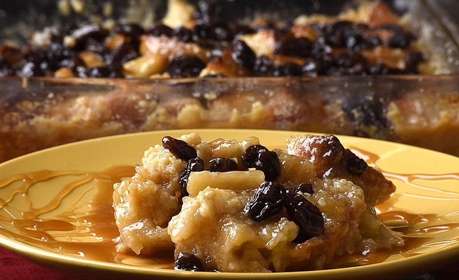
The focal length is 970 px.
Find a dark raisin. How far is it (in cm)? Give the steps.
Location: (304, 217)
Edges: (292, 193), (314, 236)
Size in the image = sqrt((314 - 292)^2 + (236 - 193)^2) = 48 px
True size ≈ 1.8 cm
Distance = focal length * true size / size in the image = 970 * 1.8 / 48 = 36.4 cm
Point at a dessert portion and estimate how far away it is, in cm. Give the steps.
Location: (253, 204)
Edges: (113, 204), (386, 199)
Size in the image = sqrt((386 - 113)^2 + (204 - 199)^2) = 273 px
True size ≈ 10.6 cm
Distance = focal length * true size / size in the image = 970 * 10.6 / 273 = 37.7 cm
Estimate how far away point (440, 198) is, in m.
0.425
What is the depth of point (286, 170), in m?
0.388
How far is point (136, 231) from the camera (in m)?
0.374
